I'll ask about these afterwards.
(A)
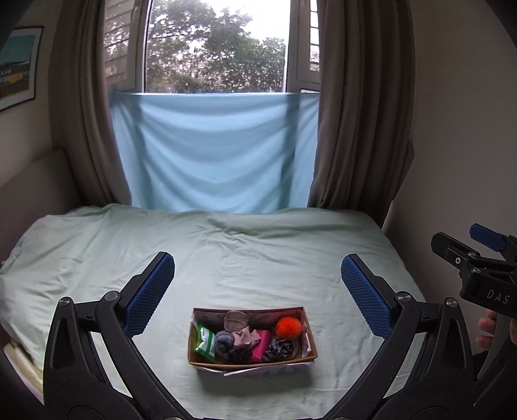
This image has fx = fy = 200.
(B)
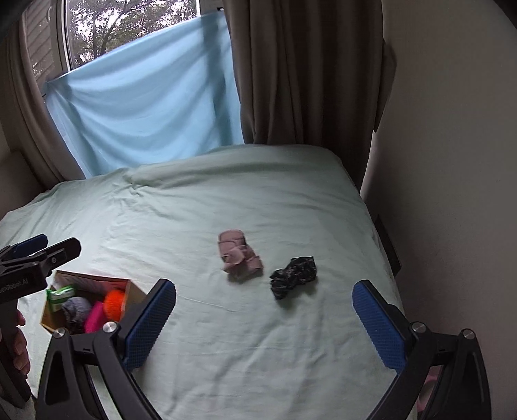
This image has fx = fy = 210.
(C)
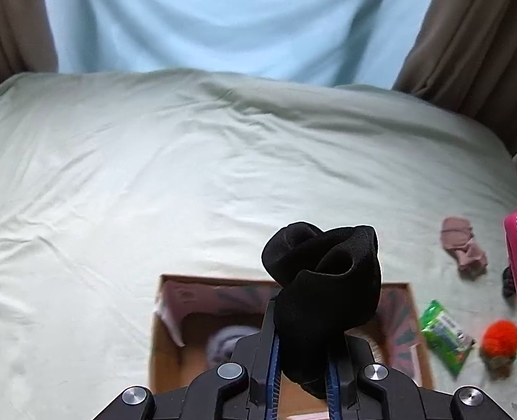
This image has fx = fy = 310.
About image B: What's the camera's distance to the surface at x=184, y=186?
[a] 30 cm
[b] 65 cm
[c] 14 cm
[b] 65 cm
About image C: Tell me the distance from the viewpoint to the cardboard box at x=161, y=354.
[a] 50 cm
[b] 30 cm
[b] 30 cm
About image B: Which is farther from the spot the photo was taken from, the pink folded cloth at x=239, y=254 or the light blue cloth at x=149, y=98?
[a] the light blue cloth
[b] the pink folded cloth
[a] the light blue cloth
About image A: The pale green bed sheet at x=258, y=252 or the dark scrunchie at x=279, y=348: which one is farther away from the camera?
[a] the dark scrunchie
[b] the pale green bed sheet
[b] the pale green bed sheet
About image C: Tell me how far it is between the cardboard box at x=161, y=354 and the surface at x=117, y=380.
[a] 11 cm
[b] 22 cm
[a] 11 cm
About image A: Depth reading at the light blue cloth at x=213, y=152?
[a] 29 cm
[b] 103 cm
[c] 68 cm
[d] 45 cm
[b] 103 cm
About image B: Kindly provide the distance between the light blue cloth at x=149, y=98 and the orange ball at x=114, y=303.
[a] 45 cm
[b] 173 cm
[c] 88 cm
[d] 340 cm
[c] 88 cm
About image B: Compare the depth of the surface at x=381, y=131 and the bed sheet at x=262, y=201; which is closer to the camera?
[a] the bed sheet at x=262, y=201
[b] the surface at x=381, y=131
[a] the bed sheet at x=262, y=201
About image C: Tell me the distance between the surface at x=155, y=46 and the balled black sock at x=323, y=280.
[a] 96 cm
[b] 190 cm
[a] 96 cm
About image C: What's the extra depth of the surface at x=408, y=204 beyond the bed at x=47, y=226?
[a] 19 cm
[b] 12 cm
[b] 12 cm
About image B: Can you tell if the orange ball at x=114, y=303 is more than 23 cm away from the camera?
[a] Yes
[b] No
[a] Yes
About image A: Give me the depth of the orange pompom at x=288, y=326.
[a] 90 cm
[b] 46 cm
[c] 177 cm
[b] 46 cm
